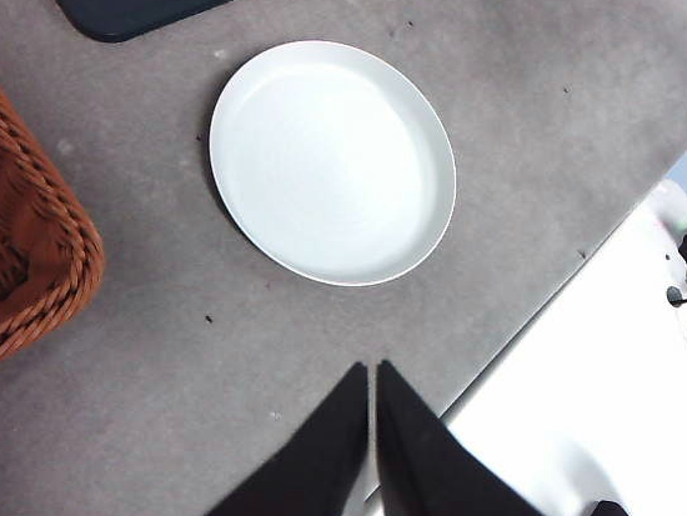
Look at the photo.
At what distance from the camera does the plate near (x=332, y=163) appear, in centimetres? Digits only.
42.0
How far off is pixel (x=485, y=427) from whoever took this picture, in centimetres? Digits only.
41.5
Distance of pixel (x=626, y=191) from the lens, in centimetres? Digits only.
52.9
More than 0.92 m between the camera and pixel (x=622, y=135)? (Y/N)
N
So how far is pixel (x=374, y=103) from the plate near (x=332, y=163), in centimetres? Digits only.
6.6
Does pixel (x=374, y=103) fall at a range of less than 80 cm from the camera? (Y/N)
Y
